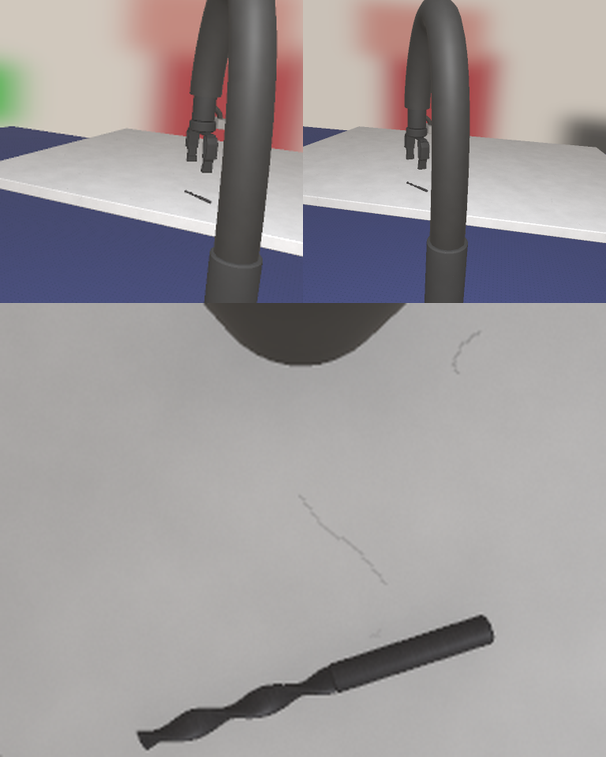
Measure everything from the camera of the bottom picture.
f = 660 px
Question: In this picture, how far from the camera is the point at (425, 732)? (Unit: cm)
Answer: 18.2 cm.

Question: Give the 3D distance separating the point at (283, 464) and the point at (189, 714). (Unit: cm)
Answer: 7.3 cm.

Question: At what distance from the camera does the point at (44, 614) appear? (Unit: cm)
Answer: 17.9 cm.

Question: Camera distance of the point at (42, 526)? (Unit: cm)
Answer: 17.9 cm.

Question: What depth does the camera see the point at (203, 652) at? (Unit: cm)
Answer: 18.0 cm.

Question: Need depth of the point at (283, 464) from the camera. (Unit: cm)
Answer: 18.1 cm.

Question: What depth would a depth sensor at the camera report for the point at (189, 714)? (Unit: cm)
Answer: 17.5 cm.

